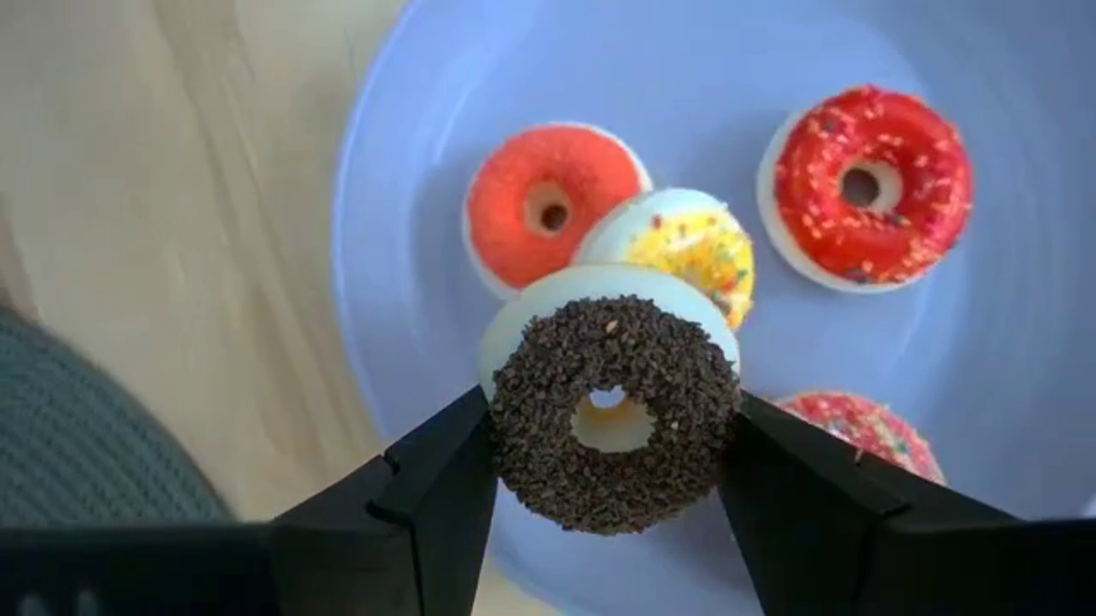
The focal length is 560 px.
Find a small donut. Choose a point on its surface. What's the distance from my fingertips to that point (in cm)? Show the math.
Where the fingertips would meet: pixel (612, 405), depth ≈ 10.9 cm
Small donut: pixel (865, 190), depth ≈ 13.6 cm
Ahead = object depth - fingertip depth = 13.6 - 10.9 = 2.7 cm
Right of the fingertips ≈ 6.5 cm
Down from the fingertips ≈ -4.8 cm
Distance = √(ahead² + right² + down²) = √(2.7² + 6.5² + (-4.8)²) = 8.5 cm
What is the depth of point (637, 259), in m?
0.115
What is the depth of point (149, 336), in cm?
16.5
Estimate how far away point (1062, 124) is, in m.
0.133
